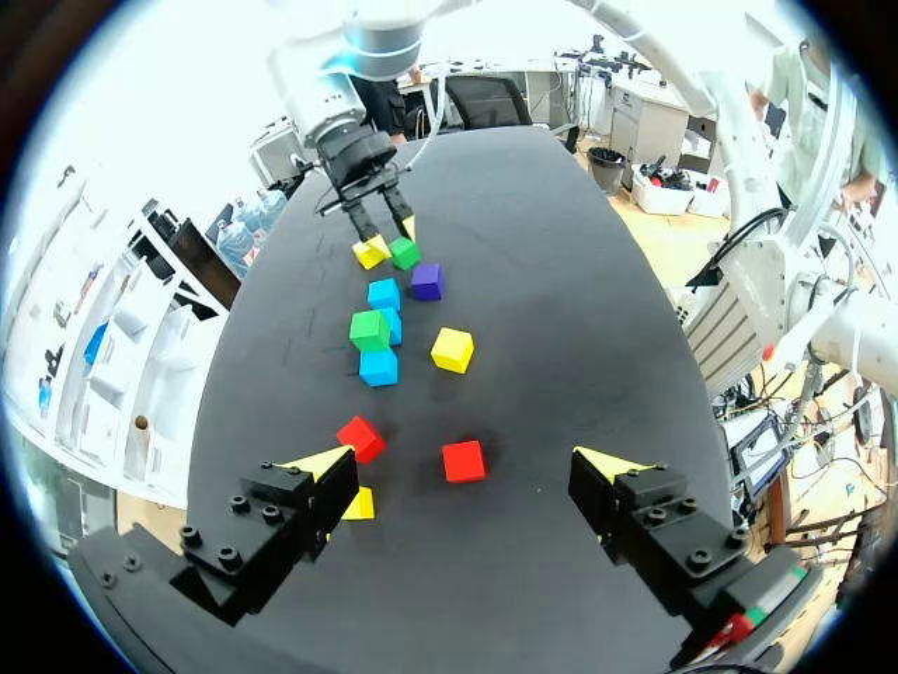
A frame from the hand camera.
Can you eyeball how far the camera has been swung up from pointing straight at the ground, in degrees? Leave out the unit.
33
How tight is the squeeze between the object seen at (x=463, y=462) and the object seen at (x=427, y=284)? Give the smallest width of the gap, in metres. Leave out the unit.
0.174
